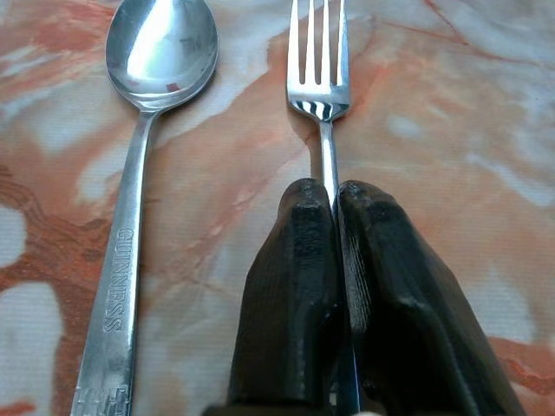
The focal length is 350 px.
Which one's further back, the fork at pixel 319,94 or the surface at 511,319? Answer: The fork at pixel 319,94
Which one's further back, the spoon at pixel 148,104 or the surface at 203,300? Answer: The spoon at pixel 148,104
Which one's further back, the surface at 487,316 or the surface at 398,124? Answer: The surface at 398,124
